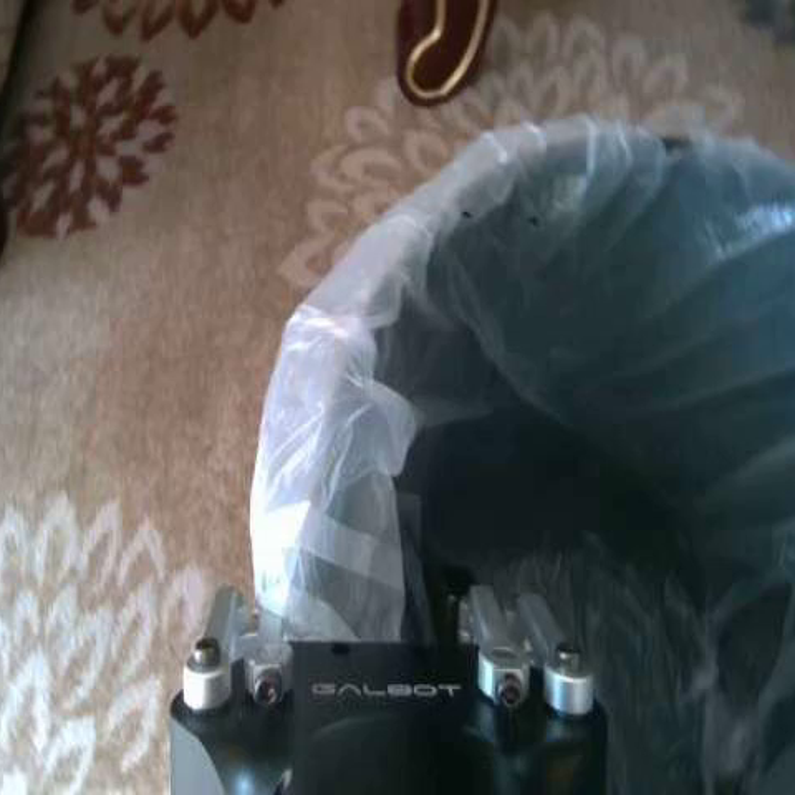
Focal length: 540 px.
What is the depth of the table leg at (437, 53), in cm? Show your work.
Physical size: about 8.8 cm
Endpoints: (396, 53), (482, 53)
Apparent size = 482 - 396 = 86 px
Distance from the camera = focal length * physical size / apparent size = 540 * 8.8 / 86 = 55.3 cm
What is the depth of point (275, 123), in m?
0.588
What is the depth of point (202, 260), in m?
0.540
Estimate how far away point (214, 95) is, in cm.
61.9
